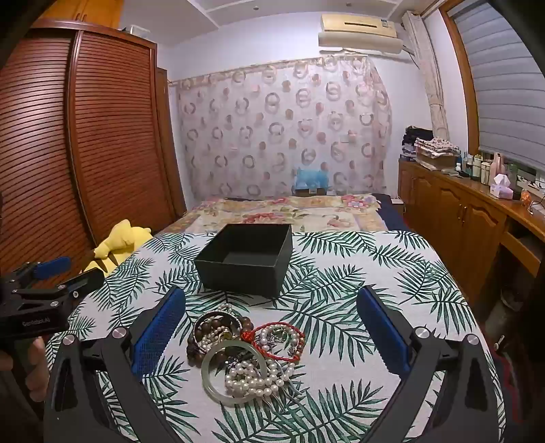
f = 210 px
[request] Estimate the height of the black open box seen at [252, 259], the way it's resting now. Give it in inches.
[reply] Its top is 2.2 in up.
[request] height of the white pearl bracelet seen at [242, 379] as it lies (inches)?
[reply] It's 1.0 in tall.
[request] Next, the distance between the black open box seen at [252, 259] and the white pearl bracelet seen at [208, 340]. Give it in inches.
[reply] Around 7.2 in.
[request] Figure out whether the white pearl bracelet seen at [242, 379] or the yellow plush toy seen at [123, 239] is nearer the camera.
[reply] The white pearl bracelet is nearer.
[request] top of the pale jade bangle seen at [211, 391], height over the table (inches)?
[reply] It reaches 1.2 in.
